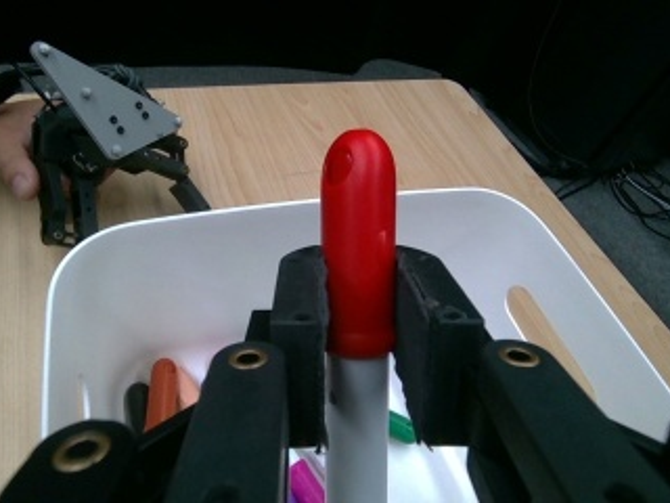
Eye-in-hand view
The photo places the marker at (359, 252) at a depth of 9 centimeters.
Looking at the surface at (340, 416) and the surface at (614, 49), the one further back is the surface at (614, 49).
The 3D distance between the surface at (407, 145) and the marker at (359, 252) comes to 46 centimeters.
